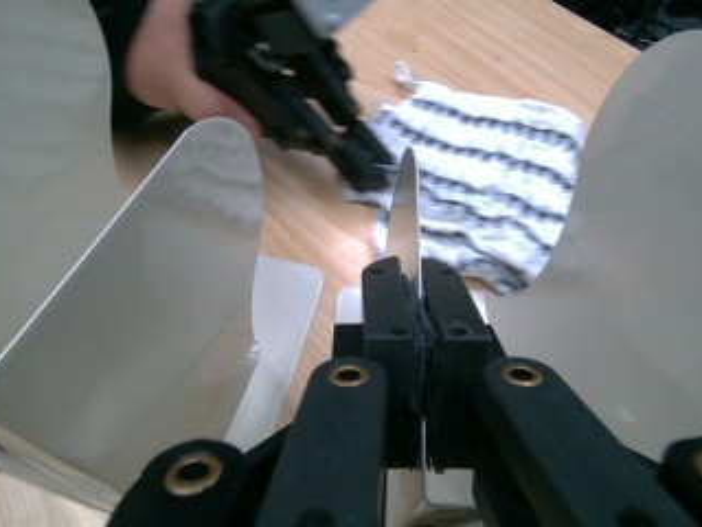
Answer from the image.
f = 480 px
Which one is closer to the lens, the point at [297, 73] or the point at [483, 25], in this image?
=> The closer one is the point at [297, 73].
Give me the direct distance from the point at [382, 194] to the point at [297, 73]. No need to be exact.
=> roughly 9 cm
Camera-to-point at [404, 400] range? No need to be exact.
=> Looks like 8 cm.
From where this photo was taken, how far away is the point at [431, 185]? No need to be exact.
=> Estimated at 32 cm.
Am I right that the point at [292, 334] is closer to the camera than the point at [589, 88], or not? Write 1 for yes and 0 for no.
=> 1
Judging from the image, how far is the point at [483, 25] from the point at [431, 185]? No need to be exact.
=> Best guess: 23 cm.
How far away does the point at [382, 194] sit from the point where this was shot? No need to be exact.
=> The depth is 31 cm.
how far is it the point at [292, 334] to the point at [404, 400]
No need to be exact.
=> Looks like 18 cm.
